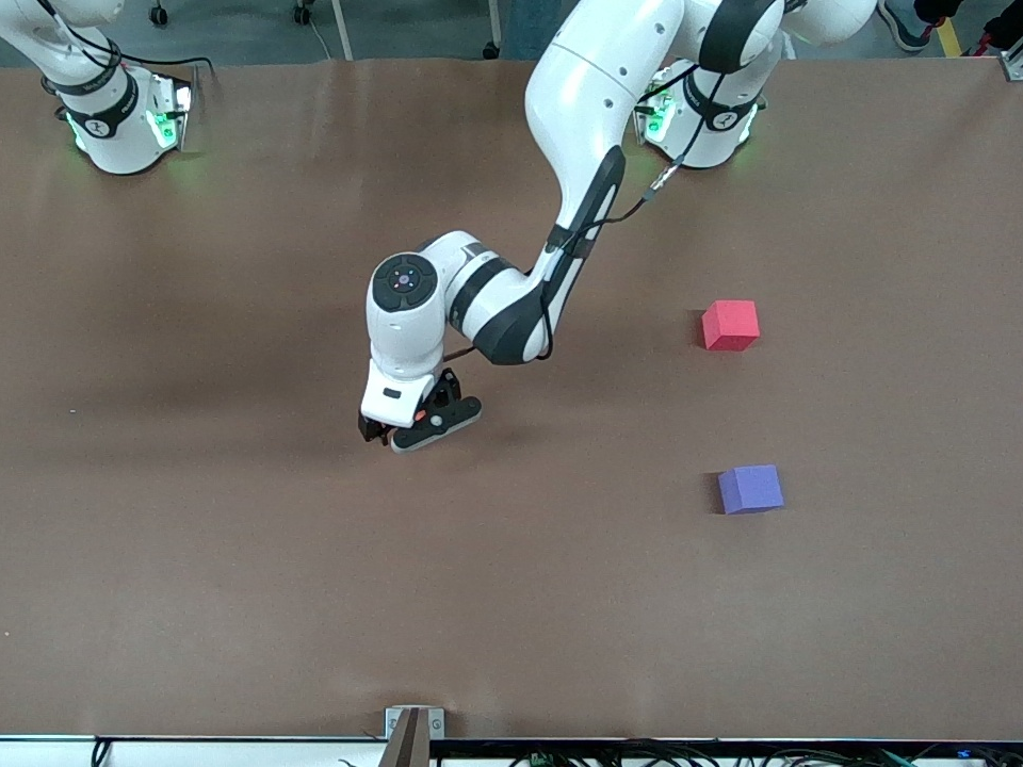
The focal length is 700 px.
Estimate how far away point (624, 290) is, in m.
1.20
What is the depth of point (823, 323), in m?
1.17
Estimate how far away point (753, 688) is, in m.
0.97
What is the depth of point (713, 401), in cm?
112.2
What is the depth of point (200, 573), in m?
1.04
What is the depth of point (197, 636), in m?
1.01
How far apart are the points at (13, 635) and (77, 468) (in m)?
0.25
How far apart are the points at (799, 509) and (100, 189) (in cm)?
129.3
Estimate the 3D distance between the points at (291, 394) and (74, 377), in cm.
36.2
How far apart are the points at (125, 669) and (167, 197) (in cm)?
79.5
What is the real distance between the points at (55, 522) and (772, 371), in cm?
115.0
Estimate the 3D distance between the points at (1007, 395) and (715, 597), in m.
0.59
